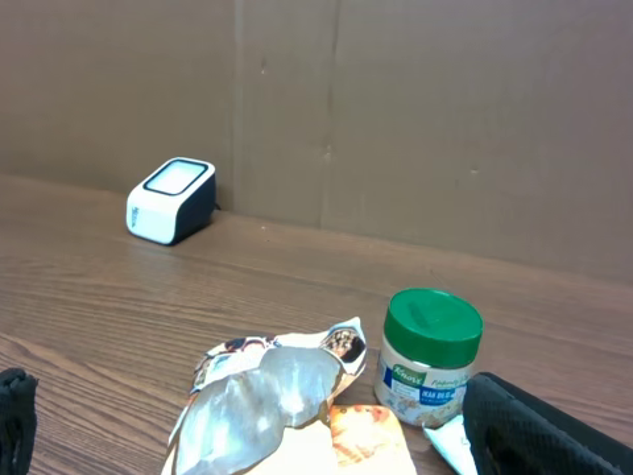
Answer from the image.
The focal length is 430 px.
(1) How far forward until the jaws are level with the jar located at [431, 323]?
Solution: 17.4 cm
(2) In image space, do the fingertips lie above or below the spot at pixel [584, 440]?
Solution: Above
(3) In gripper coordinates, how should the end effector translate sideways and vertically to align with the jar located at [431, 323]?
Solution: Right 11.8 cm and down 10.8 cm
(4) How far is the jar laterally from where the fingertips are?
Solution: Right 11.8 cm
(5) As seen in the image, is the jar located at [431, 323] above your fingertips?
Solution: Yes
